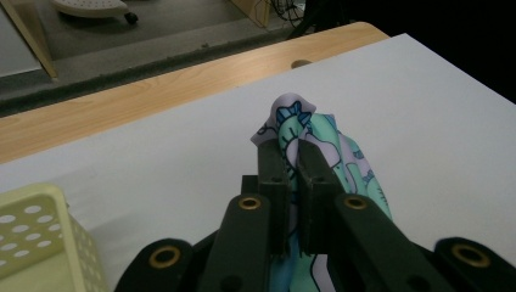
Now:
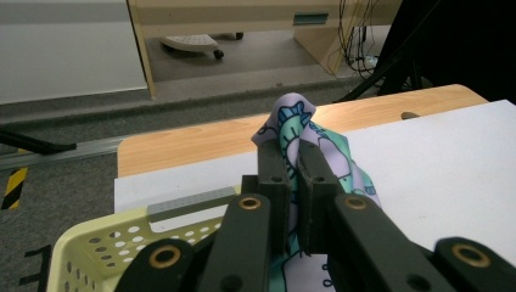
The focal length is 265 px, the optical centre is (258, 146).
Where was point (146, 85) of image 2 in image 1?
[40, 65]
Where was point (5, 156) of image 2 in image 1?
out of view
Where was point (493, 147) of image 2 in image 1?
[384, 89]
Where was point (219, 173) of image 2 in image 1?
[20, 178]
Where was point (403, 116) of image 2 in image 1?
[294, 65]
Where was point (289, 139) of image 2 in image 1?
moved
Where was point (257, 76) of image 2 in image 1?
[179, 38]
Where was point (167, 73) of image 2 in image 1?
[70, 48]
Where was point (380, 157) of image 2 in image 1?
[250, 121]
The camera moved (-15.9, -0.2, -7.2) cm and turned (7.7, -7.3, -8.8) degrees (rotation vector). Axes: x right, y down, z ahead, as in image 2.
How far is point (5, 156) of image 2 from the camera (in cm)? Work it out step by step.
Match in image 1: out of view, so can't triangulate
Estimated depth ≈ 106.3 cm
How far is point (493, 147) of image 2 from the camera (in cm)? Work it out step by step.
Match in image 1: (384, 89)
Lens distortion: small
Without the rotation = (384, 89) rotated by (-7.7, 7.3, 8.8) degrees = (431, 146)
Disparity in x = 431 - 493 = -62 px
Pixels from centre = 431 - 258 = 173 px
Depth = (focal length * move right - pixels from centre * move ahead) / disparity = (265 * (-15.9) - 173 * (-7.2)) / (-62) = (-4213.5 - (-1245.6)) / (-62) = -2967.9 / (-62) = 47.9 cm
